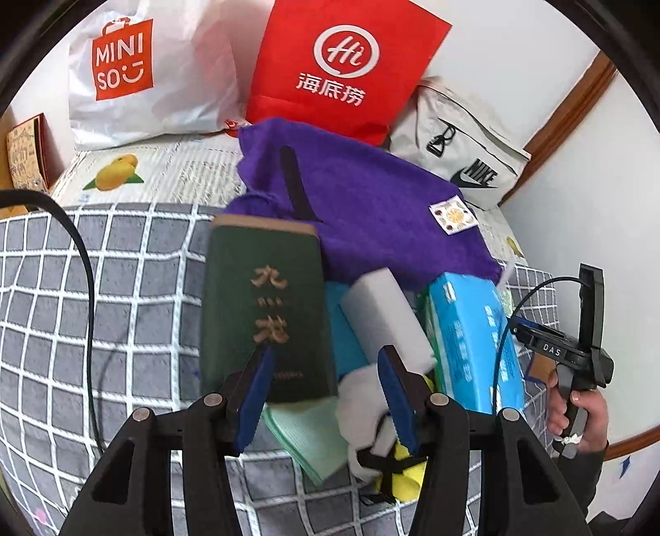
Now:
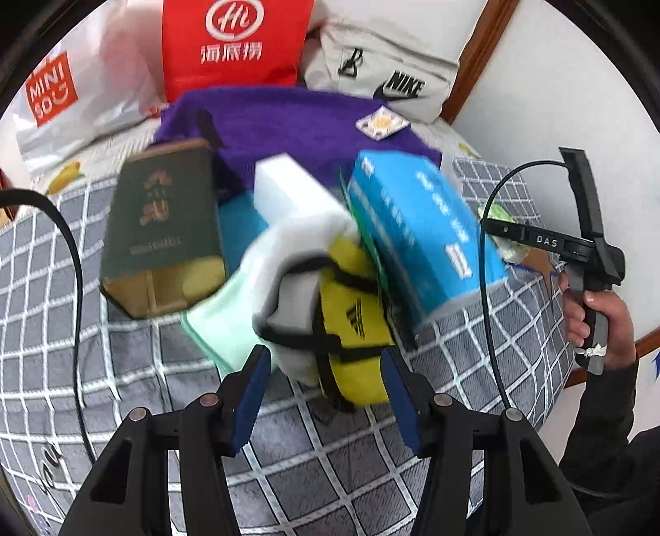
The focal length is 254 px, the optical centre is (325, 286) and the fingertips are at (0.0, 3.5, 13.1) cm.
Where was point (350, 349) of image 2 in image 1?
[401, 460]
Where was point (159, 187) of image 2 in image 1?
[272, 292]
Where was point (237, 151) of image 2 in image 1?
[335, 239]
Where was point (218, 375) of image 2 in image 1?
[292, 465]
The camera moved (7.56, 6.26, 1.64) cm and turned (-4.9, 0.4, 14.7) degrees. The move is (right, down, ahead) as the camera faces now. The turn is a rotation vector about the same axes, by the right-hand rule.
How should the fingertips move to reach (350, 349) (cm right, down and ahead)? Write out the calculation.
In image 1: (401, 460)
Lens distortion: too large to triangulate
Estimated depth ≈ 14.3 cm
Right of the camera = (x - centre x) * depth / focal length = (350 - 325) * 14.3 / 254 = 1.4 cm
Down from the camera = (y - centre y) * depth / focal length = (349 - 286) * 14.3 / 254 = 3.5 cm
Offset = (right, down, depth) - fingertips = (1.4, 3.5, 14.3) - (0.0, 3.5, 13.1) = (1.4, 0.0, 1.2) cm
Between the fingers? maybe
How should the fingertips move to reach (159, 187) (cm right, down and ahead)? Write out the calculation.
In image 1: (272, 292)
Lens distortion: too large to triangulate
Estimated depth ≈ 13.0 cm
Right of the camera ≈ -10.8 cm
Down from the camera ≈ -6.4 cm
Offset = (right, down, depth) - fingertips = (-10.8, -6.4, 13.0) - (0.0, 3.5, 13.1) = (-10.8, -9.9, -0.1) cm
Between the fingers? no
